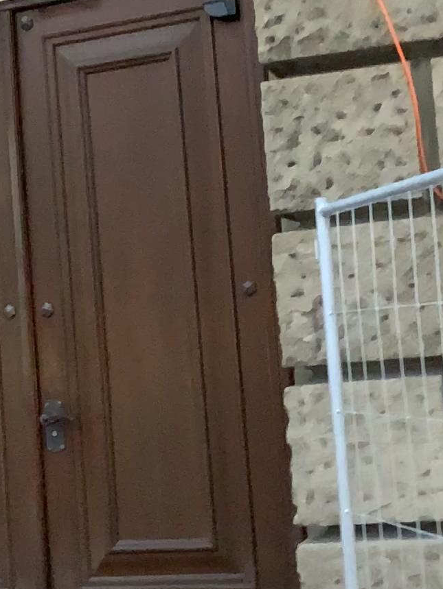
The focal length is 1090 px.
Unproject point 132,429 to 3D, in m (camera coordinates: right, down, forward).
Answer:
(-0.37, 0.56, 4.64)

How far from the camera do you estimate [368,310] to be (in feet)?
10.4

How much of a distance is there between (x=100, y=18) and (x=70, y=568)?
2354mm

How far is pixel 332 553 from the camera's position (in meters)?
3.57

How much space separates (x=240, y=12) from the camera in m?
4.39

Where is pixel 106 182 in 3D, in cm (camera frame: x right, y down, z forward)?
(-49, -48, 468)

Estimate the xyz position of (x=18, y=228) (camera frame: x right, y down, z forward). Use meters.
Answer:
(-0.88, -0.29, 4.86)

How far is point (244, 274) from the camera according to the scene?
4.46 meters

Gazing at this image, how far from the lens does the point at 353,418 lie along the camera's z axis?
11.2 ft

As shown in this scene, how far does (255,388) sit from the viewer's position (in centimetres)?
445

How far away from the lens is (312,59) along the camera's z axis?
3.51 metres

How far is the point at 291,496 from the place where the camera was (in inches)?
146

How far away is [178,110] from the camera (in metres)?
4.54
